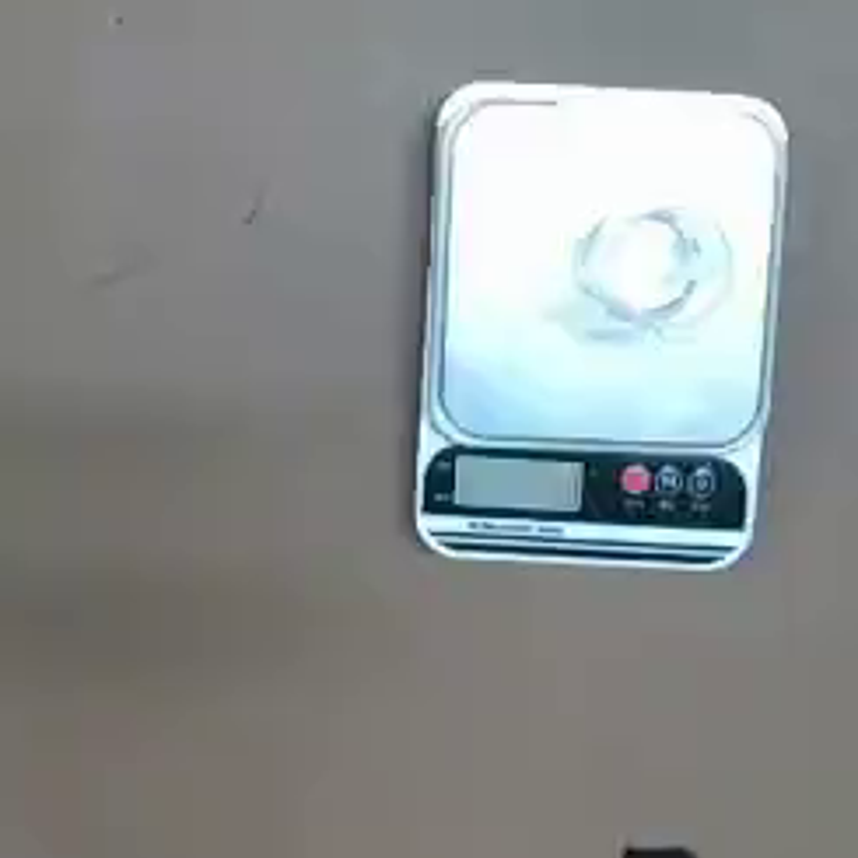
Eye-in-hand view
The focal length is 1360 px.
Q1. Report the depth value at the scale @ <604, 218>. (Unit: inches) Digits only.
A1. 22.2

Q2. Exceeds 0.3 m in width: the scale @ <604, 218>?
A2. no

